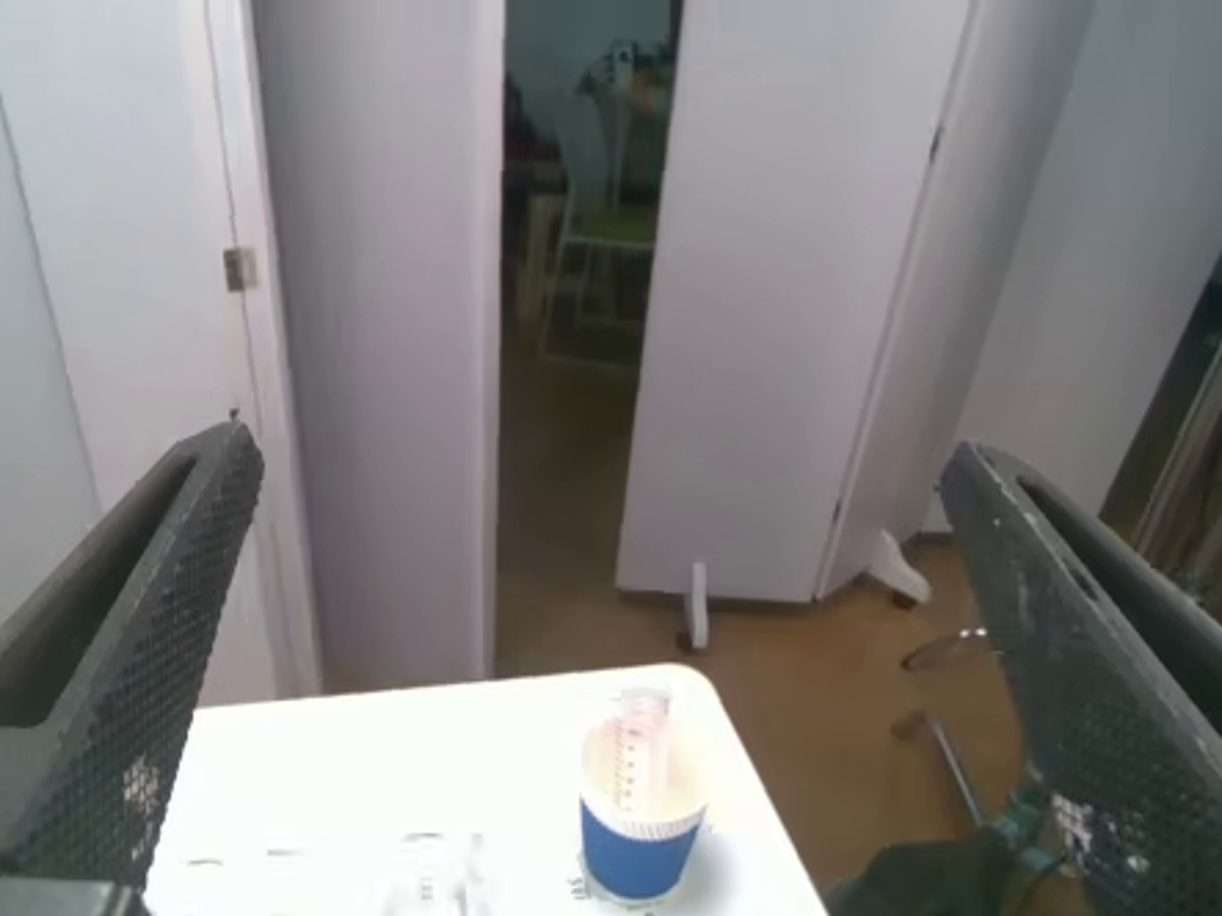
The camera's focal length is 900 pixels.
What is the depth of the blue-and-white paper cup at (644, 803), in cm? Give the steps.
Physical size ≈ 11.6 cm
Edge pixels: (644, 691), (644, 900)
Size in pixels = 900 - 691 = 209 px
Distance from the camera = focal length · physical size / size in pixels = 900 · 11.6 / 209 = 50.0 cm
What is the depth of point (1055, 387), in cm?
183.6
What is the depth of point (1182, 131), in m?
1.559
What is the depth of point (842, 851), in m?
1.359
